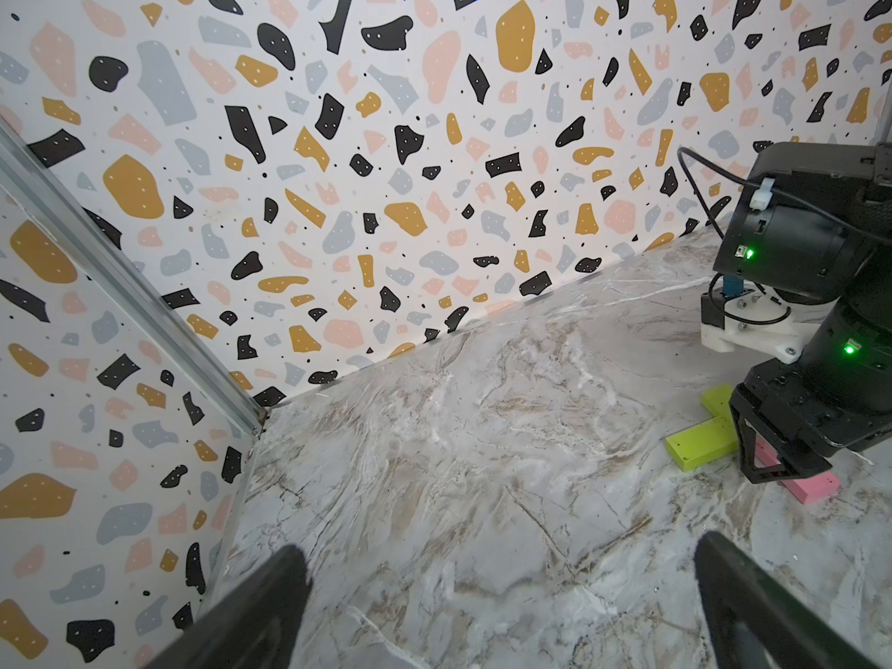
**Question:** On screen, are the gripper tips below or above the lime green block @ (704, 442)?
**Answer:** below

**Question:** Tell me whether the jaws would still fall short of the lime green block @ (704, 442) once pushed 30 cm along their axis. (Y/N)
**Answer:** N

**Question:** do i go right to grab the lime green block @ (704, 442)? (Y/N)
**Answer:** Y

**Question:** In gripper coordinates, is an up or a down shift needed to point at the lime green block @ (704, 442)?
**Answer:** down

